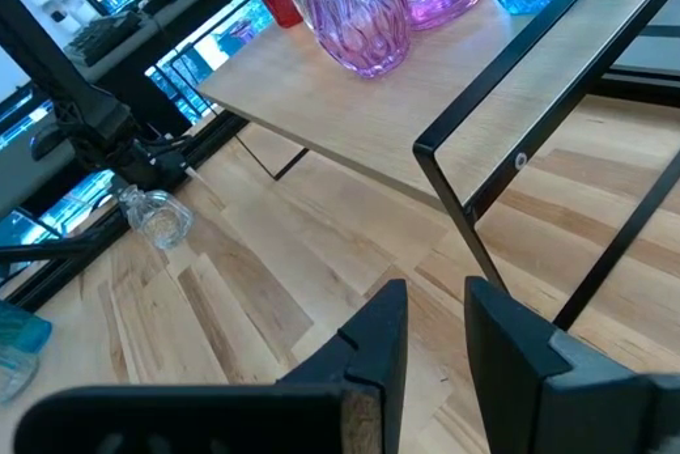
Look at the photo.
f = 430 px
[request] Suppose scene points in front of the lens get negative z values. Which object's z is the maximum of the two, the red vase @ (x=284, y=13) or the wider ribbed pink-purple jar-shaped vase @ (x=356, y=15)?
[reply] the wider ribbed pink-purple jar-shaped vase
[request] Were both items moved onto the same ray from the camera without changing their distances, which would be the occluder, the wider ribbed pink-purple jar-shaped vase @ (x=356, y=15) or the red vase @ (x=284, y=13)?
[reply] the wider ribbed pink-purple jar-shaped vase
